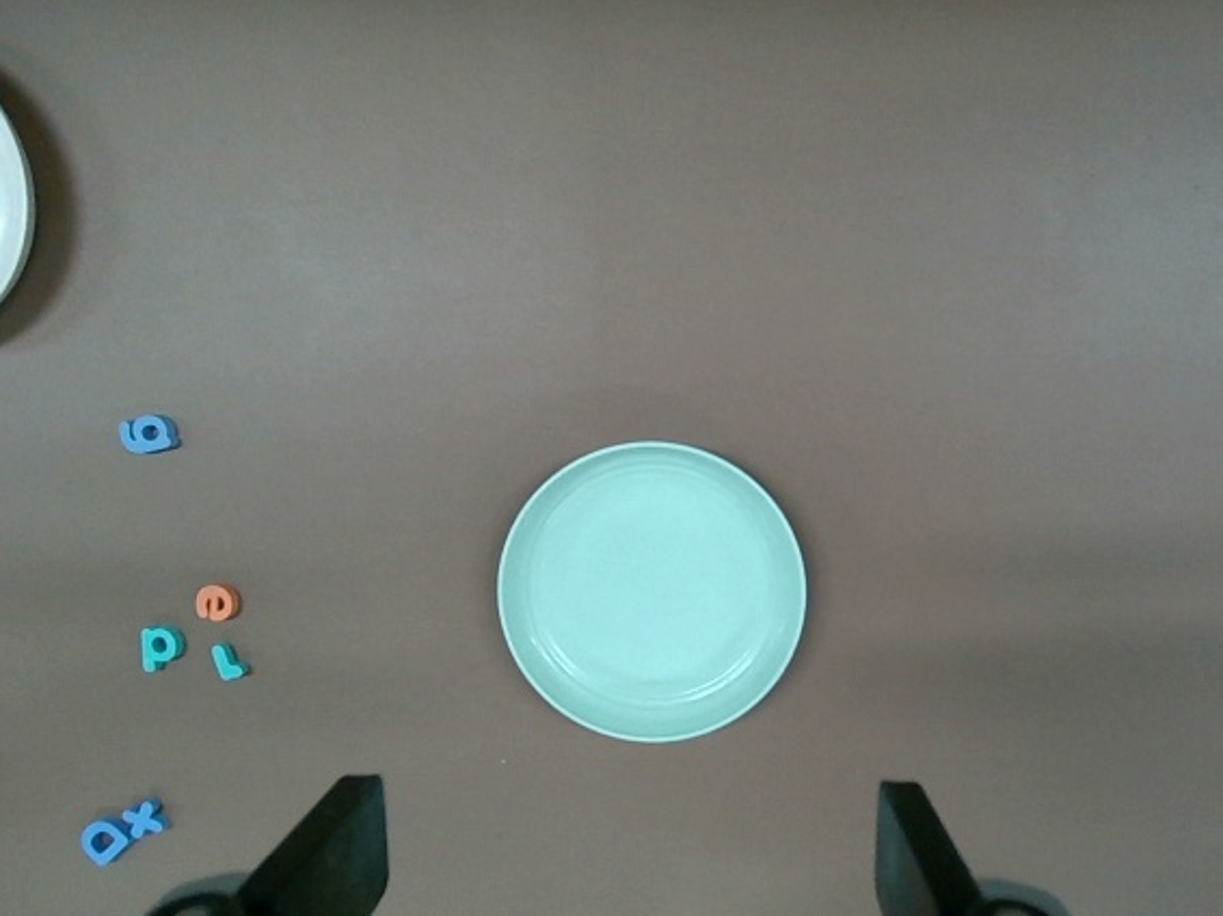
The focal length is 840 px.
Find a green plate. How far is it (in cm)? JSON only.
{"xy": [653, 567], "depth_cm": 55.6}
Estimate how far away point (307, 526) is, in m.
0.57
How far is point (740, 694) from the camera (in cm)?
55.2
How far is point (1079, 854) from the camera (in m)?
0.58
